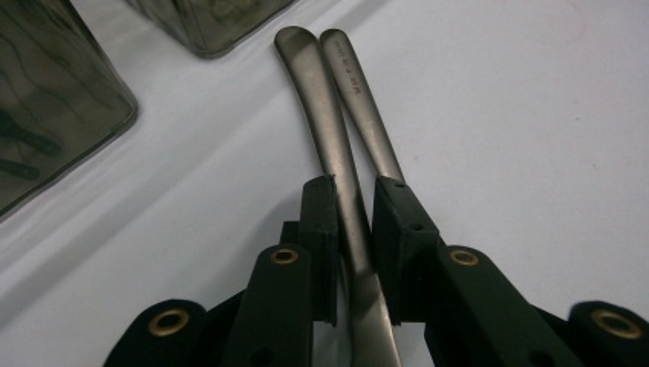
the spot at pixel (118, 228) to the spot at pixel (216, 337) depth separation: 5.1 centimetres.
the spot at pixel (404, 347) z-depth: 8.5 centimetres.
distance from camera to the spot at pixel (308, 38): 14.0 centimetres.
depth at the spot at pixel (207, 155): 12.3 centimetres.
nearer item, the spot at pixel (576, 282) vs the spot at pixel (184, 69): The spot at pixel (576, 282).
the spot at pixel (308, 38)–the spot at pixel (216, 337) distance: 12.0 centimetres.
